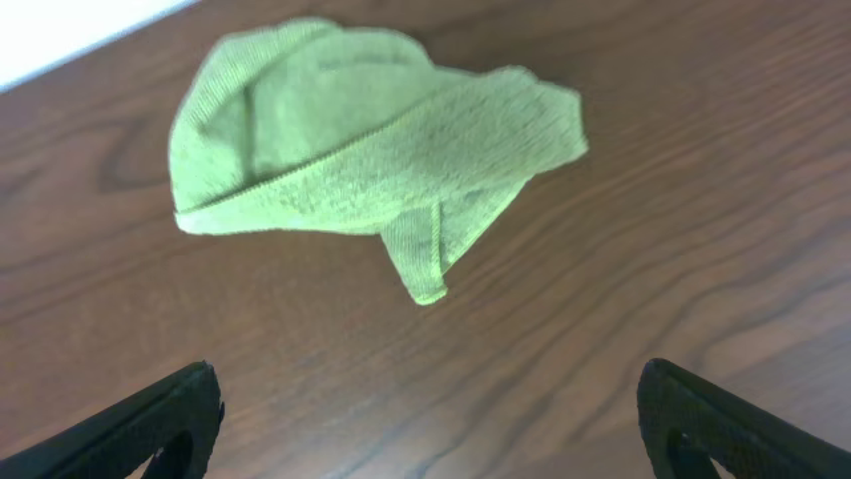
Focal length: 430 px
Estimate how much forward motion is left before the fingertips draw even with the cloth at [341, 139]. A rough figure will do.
It's 160mm.

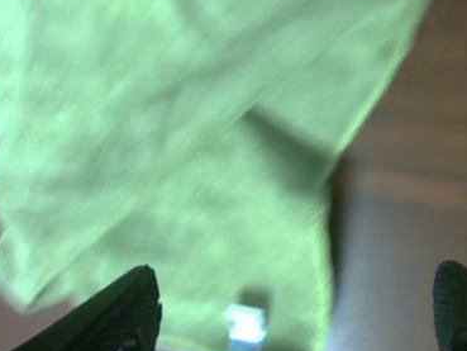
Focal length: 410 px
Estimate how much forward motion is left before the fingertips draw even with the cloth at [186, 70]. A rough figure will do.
It's 159mm.

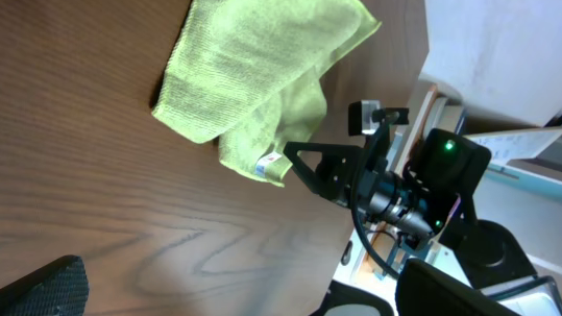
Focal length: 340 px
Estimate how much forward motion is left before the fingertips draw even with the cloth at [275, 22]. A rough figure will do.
It's 277mm.

